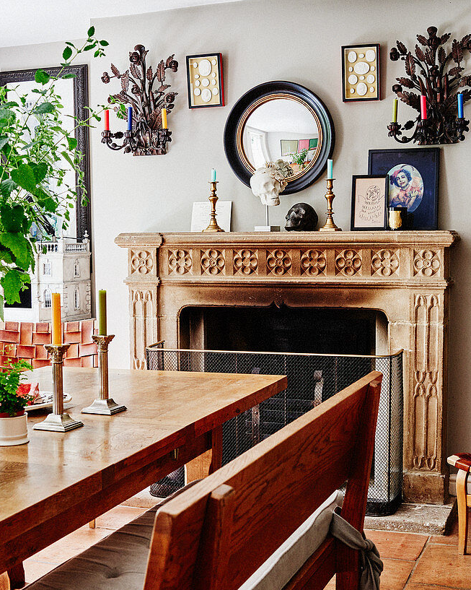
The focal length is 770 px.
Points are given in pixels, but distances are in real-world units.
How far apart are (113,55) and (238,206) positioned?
116 cm

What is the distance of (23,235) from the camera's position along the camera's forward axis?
5.90 ft

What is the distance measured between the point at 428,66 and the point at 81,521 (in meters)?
3.11

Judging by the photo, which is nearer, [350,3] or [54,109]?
[54,109]

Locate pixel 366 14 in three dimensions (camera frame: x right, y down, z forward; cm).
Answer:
(67, -144, 398)

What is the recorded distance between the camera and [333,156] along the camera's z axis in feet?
13.4

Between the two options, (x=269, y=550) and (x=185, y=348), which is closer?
(x=269, y=550)

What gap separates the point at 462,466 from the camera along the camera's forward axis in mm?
3165

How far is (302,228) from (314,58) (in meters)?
0.91

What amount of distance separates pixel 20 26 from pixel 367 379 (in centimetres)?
368

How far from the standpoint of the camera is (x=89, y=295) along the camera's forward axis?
5050mm

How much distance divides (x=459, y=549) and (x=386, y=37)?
250 cm

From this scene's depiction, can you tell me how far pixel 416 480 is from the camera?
149 inches

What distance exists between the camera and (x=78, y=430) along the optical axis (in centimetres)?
185

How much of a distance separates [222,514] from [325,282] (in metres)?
2.94

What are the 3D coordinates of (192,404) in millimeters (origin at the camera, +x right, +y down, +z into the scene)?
(-122, 307, 2149)

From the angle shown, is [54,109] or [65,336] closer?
[54,109]

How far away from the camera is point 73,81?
16.6 ft

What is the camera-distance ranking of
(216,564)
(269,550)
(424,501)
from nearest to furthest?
(216,564) → (269,550) → (424,501)

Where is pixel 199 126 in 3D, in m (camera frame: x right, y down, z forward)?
(-0.20, -0.94, 4.31)

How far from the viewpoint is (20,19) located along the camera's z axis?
453cm

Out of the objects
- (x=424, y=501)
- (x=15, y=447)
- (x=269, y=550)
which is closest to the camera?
(x=269, y=550)

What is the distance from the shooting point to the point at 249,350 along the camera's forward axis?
176 inches
